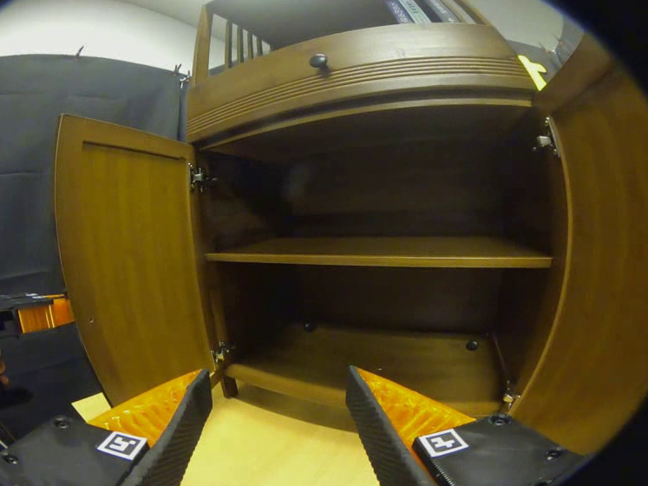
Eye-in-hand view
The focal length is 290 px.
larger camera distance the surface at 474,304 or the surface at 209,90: The surface at 474,304.
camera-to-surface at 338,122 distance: 38.8 centimeters.
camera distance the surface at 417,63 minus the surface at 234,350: -23.0 centimeters.
